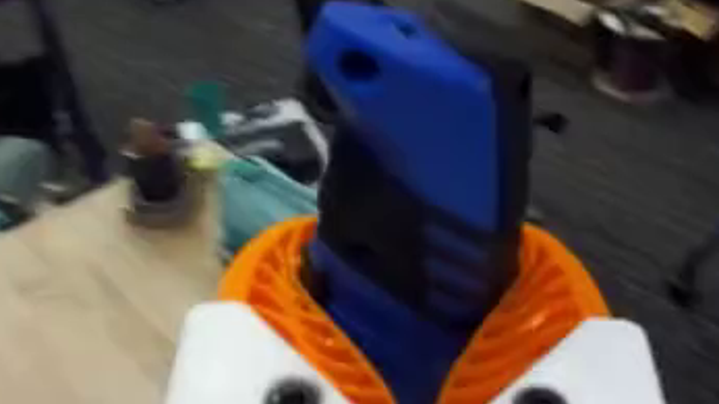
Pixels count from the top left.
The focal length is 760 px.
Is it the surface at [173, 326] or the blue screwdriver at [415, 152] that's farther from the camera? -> the surface at [173, 326]
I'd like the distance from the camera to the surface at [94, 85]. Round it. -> 11 feet
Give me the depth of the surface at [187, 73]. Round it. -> 11 feet
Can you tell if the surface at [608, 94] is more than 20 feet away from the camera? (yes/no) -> no
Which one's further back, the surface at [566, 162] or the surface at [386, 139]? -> the surface at [566, 162]
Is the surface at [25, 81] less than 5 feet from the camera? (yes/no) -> no
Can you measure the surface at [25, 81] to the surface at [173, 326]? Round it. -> 7 feet
